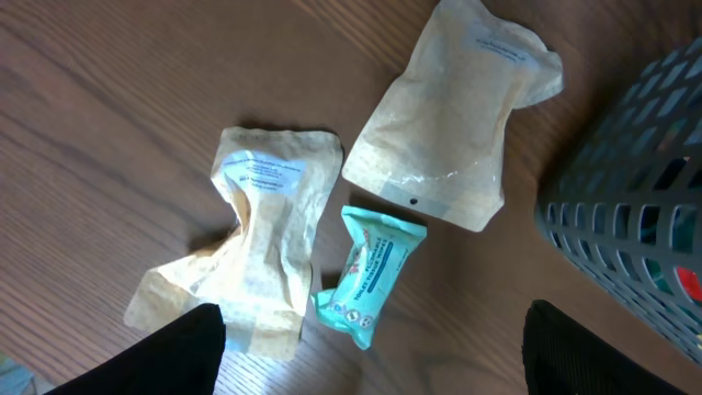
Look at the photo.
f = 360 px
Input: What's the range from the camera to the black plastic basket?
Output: Somewhere near 9.1 in.
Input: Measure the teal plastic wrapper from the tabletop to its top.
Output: Its top is 1.9 in up.
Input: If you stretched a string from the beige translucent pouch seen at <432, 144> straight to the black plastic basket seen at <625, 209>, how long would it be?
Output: I'd say 6.1 in.
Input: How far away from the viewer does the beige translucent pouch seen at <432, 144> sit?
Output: Close to 13.0 in.
